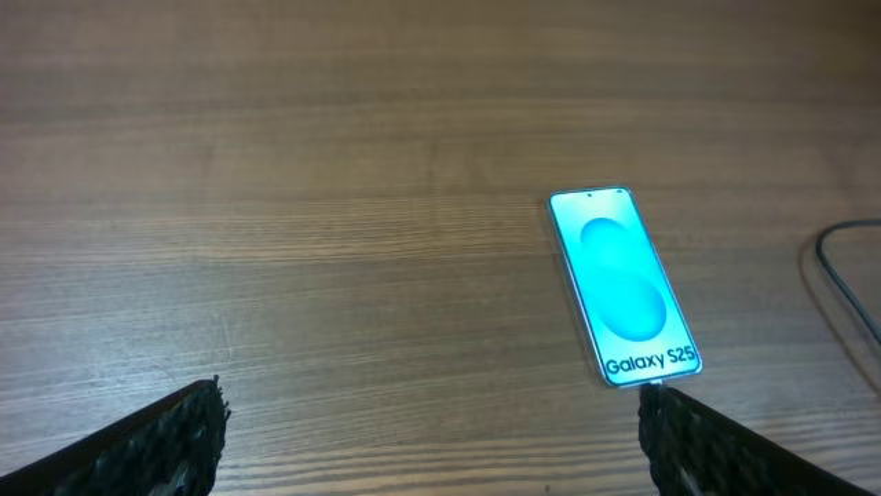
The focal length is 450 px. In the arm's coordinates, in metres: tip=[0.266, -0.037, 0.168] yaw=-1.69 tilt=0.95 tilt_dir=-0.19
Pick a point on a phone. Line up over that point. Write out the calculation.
Phone: pixel (631, 314)
Going straight down, the gripper lands at: (406, 456)
Error right in the picture ≈ 0.150 m
Error up in the picture ≈ 0.090 m
Picture right, in the arm's axes = (cos(yaw), sin(yaw)) = (cos(-1.69), sin(-1.69)) = (-0.119, -0.993)
Picture up, in the arm's axes = (-sin(yaw), cos(yaw)) = (0.993, -0.119)
Move = error right · picture right + error up · picture up = 0.150 · (-0.119, -0.993) + 0.090 · (0.993, -0.119) = (0.072, -0.160) m
Goal = tip + move = (0.266, -0.037) + (0.072, -0.160) = (0.338, -0.197) m
Distance to move = √(0.072² + (-0.160)²) = 0.175 m
Lined up already (within 0.02 m)? 0.175 ≥ 0.02, so no
